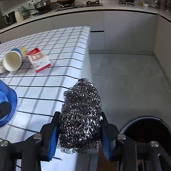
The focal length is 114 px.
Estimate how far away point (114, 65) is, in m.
1.577
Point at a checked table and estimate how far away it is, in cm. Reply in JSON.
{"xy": [47, 76], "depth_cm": 29.5}
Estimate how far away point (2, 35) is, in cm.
173.7
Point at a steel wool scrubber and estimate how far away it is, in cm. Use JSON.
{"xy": [80, 117], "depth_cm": 9.8}
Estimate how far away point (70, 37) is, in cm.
45.6
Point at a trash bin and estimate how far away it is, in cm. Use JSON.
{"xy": [148, 135], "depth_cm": 40.4}
